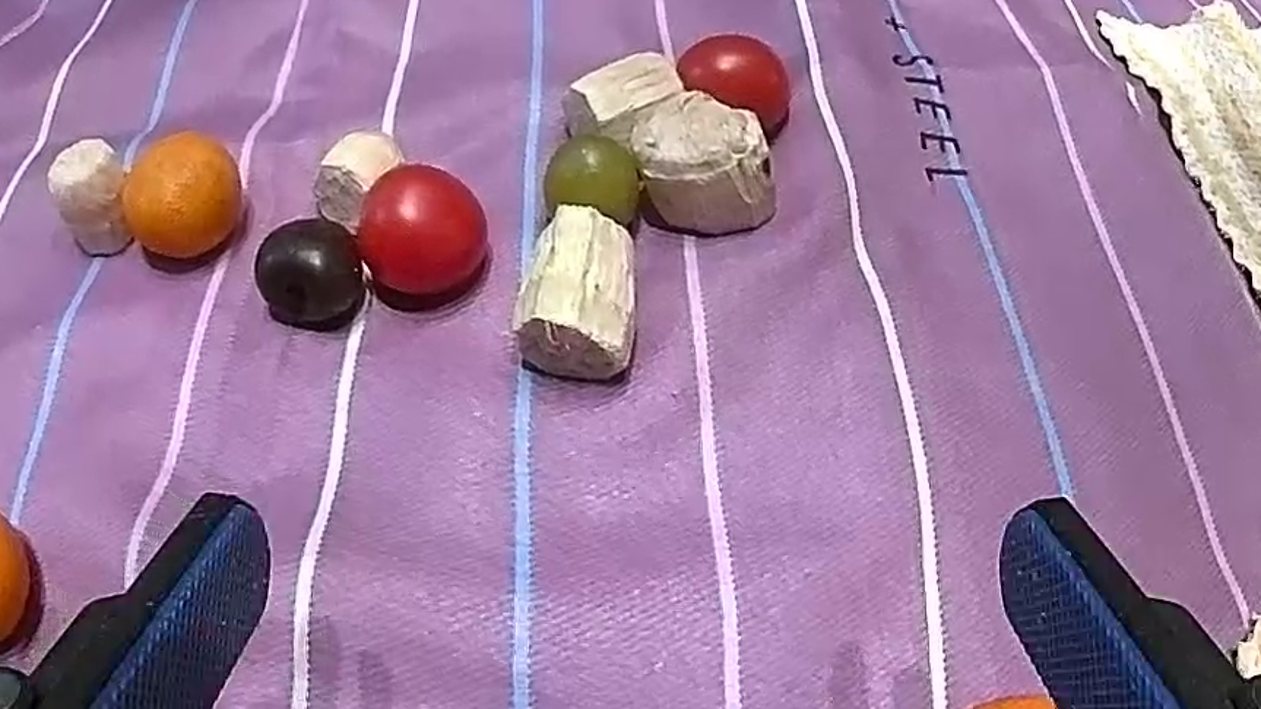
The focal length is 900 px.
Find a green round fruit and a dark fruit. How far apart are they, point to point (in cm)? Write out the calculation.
Green round fruit: at (595, 176), depth: about 22.4 cm
Dark fruit: at (311, 281), depth: about 20.6 cm
Gap in the image plane: about 7.3 cm
Depth gap = 22.4 - 20.6 = 1.8 cm
Distance = sqrt(gap in the image plane^2 + depth gap^2) = sqrt(7.3^2 + 1.8^2) = 7.5 cm
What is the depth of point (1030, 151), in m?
0.266
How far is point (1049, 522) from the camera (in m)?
0.099
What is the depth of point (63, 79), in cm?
26.8
